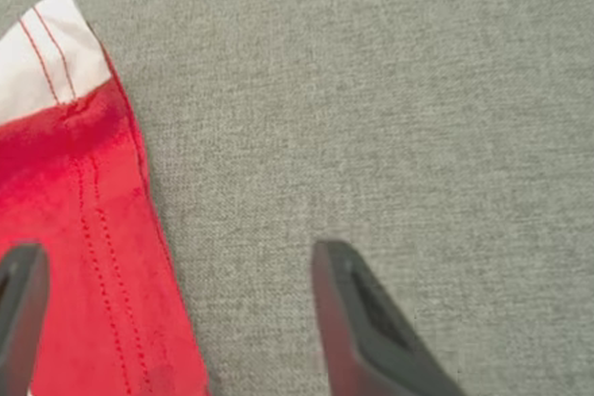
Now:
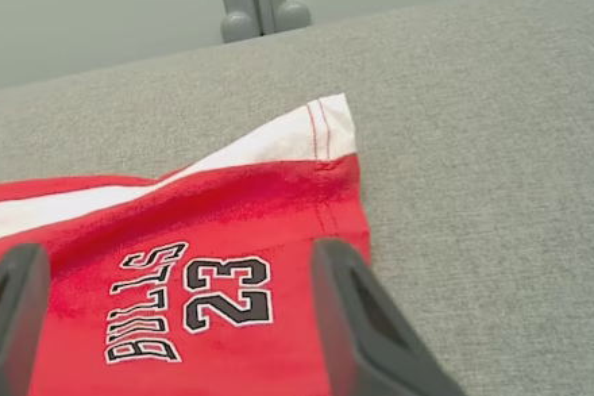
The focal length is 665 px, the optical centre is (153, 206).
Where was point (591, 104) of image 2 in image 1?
out of view
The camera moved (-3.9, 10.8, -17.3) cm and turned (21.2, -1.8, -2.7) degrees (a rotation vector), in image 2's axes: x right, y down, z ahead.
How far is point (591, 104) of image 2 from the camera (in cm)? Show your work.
Match in image 1: out of view, so can't triangulate
Depth by eye ≈ 29.8 cm
